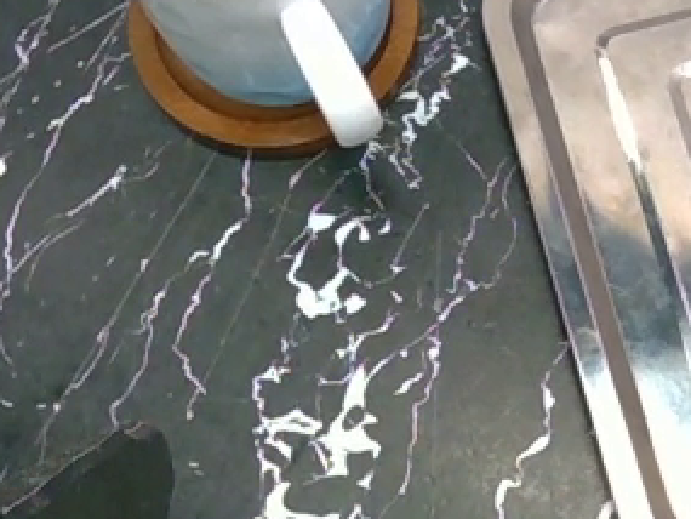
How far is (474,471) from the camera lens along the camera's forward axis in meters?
0.360

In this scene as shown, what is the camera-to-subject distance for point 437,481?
1.184 feet

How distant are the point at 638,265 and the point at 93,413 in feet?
0.661

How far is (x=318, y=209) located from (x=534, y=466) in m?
0.123

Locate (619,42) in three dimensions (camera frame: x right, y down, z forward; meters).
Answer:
(0.106, -0.083, 0.398)

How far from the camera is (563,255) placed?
372mm

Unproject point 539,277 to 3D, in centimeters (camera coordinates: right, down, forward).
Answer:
(7.1, 0.7, 37.7)

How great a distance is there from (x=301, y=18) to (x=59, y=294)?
148mm

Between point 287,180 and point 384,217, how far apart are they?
0.039 m

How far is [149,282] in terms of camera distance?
0.399 meters

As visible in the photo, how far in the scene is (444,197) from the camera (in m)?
0.391

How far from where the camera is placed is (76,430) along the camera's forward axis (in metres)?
0.386

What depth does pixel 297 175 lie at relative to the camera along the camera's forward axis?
403mm

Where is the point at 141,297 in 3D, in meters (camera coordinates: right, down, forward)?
(-0.072, 0.014, 0.398)

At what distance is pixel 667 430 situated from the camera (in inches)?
13.85

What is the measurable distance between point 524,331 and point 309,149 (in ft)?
0.346

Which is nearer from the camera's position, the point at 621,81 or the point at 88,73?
the point at 621,81

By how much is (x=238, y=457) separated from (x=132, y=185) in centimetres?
11.1

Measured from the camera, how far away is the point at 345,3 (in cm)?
34.2

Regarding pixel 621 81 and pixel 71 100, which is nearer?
pixel 621 81
